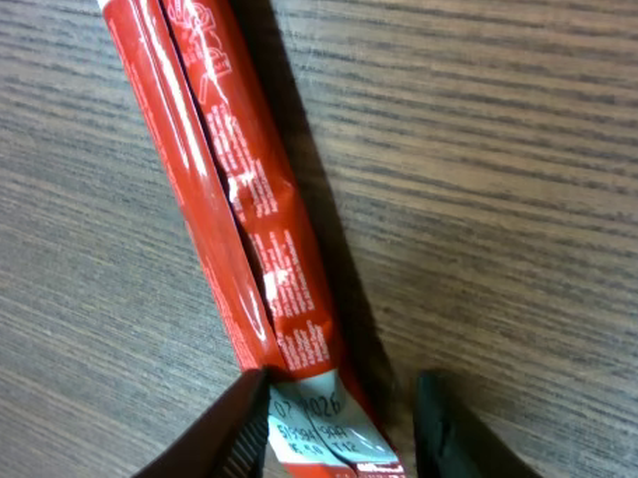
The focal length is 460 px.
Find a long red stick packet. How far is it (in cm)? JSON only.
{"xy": [167, 10], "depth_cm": 8.3}
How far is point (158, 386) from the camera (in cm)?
12.2
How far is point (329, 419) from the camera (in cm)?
9.3
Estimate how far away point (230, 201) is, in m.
0.09
